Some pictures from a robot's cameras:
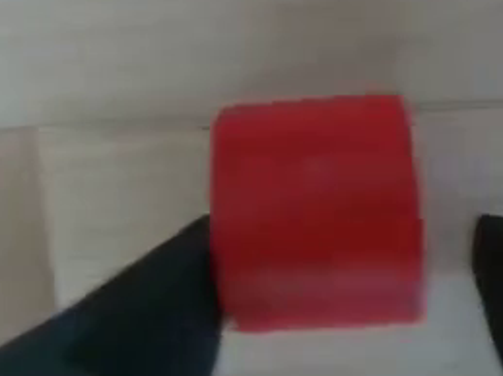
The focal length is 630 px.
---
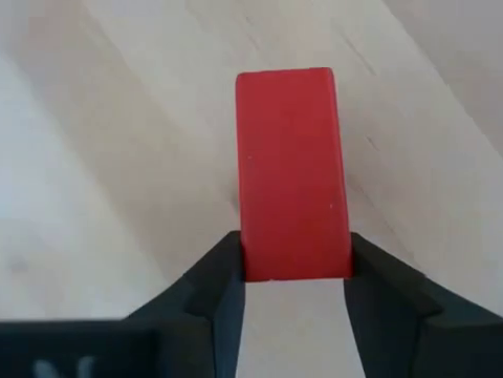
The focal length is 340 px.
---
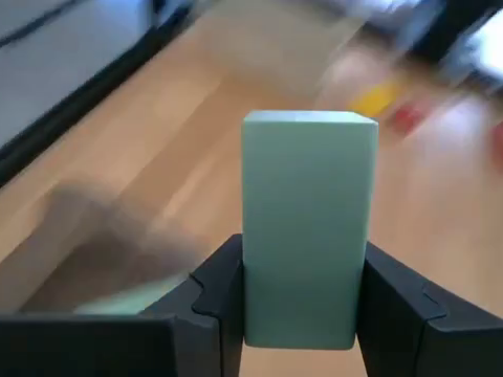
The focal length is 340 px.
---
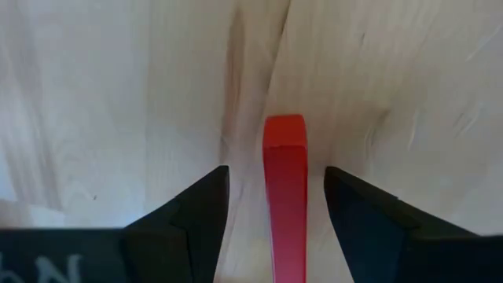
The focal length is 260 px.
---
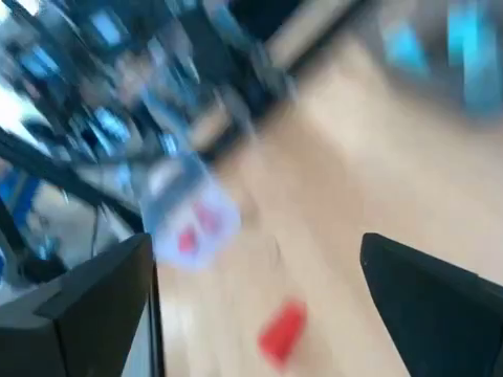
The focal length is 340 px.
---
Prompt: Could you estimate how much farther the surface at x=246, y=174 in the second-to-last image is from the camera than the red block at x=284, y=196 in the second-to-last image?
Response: 2.4 cm.

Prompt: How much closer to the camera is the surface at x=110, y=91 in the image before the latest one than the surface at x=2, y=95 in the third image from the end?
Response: 140.4 cm.

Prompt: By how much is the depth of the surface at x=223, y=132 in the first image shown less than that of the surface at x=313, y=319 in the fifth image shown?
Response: 27.7 cm.

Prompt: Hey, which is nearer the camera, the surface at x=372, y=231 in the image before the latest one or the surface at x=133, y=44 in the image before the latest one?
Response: The surface at x=372, y=231 in the image before the latest one.

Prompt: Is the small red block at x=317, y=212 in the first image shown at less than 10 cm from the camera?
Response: Yes.

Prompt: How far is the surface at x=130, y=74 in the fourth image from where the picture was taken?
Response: 10.3 cm.

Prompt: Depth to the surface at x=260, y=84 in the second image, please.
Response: 9.3 cm.

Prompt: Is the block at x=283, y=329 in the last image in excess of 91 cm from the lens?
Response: No.

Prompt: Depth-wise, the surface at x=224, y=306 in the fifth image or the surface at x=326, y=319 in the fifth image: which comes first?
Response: The surface at x=326, y=319 in the fifth image.

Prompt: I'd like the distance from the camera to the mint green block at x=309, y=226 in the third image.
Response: 7.8 cm.

